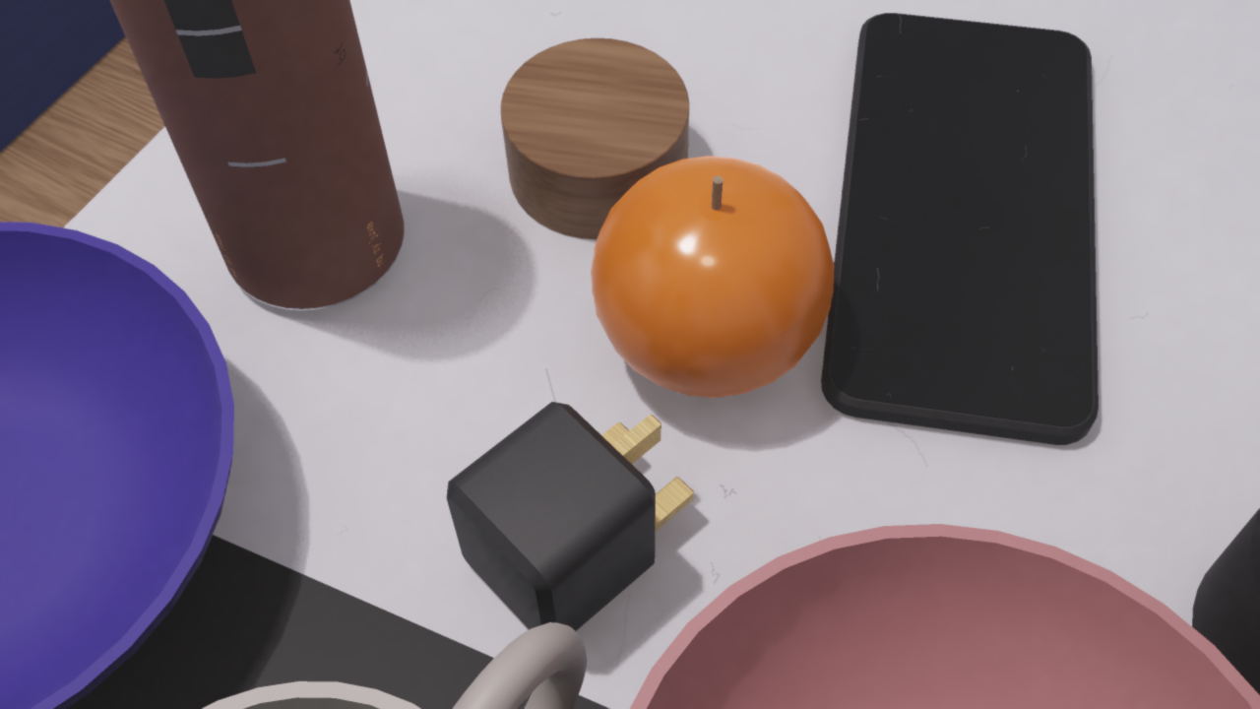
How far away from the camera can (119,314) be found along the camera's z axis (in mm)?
366

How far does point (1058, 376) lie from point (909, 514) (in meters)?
0.057

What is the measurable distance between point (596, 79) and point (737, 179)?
79 millimetres

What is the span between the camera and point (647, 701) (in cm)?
27.5

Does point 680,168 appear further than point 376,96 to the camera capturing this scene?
No

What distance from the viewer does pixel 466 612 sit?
1.122ft

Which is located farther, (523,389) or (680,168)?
(523,389)

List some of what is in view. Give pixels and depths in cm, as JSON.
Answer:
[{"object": "plug", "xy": [562, 515], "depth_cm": 31.0}]

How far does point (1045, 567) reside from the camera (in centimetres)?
29.3

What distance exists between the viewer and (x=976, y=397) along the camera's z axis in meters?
0.365

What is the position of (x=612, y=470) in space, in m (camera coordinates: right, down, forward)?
(-0.004, 0.027, 0.316)

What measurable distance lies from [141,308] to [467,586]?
0.375 ft

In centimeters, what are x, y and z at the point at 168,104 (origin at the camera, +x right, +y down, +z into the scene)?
(-11.0, -6.0, 32.5)

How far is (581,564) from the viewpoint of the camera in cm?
30.8

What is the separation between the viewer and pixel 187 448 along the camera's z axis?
350 mm

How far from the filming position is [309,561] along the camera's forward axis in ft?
1.149

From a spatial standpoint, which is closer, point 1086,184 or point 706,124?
point 1086,184

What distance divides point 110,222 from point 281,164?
10.3cm
